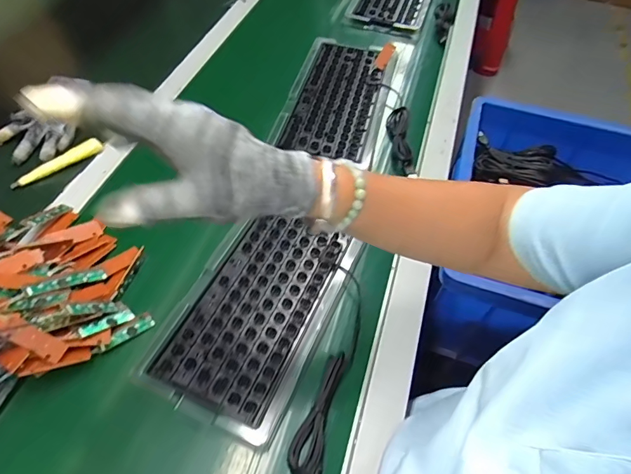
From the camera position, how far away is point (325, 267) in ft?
1.674

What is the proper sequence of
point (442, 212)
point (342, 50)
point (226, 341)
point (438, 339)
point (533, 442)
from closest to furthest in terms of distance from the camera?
point (533, 442) < point (442, 212) < point (226, 341) < point (438, 339) < point (342, 50)

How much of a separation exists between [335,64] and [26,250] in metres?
0.572

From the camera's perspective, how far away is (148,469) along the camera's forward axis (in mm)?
649

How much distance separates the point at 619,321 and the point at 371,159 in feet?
1.425

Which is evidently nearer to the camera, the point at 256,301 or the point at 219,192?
the point at 219,192

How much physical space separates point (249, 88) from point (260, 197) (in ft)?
3.798

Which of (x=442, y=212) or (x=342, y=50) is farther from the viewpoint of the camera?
(x=342, y=50)

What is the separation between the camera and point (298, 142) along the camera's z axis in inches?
25.60

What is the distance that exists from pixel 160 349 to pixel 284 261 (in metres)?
0.163

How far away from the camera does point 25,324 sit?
412 mm

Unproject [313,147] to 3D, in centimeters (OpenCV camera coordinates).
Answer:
(-0.2, -13.1, 64.4)

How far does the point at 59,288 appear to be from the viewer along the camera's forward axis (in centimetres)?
46.2

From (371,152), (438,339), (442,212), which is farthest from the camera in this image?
(438,339)

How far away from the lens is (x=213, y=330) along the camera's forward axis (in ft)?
1.507

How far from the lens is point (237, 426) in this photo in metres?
0.404

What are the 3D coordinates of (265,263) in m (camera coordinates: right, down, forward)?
(-0.060, 0.031, 0.515)

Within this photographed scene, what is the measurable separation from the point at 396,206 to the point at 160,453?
563mm

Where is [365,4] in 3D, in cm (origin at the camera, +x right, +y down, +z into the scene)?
(10.7, -49.0, 92.2)

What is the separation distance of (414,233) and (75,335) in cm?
34.4

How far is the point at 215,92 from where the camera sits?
133.5 cm

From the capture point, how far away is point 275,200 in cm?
28.6

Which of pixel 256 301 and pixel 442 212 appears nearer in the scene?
pixel 442 212
